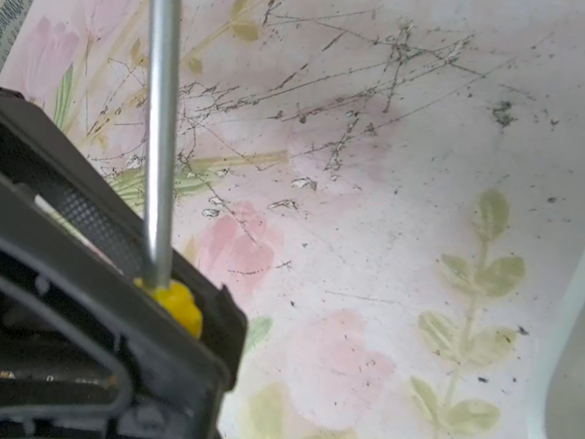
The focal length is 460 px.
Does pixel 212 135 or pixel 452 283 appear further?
pixel 212 135

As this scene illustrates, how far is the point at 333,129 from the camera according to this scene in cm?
32.7

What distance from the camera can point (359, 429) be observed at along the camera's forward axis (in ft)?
0.94

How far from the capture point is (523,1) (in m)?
0.30

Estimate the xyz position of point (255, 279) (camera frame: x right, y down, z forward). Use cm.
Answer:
(-2.8, 3.8, 32.6)

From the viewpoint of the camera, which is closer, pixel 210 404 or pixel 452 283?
pixel 210 404

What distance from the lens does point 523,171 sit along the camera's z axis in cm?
28.5

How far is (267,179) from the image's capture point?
1.106 feet

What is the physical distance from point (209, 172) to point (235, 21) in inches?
4.76

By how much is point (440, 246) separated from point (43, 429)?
0.810 ft

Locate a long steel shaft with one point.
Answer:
[166,35]

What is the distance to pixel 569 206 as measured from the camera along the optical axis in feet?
0.91

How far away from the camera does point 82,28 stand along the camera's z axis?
0.46 meters

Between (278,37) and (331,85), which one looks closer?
(331,85)

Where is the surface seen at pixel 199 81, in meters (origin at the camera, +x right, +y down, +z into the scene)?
(-0.077, -0.109, 0.377)

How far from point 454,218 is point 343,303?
7.4cm

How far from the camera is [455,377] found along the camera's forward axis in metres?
0.28
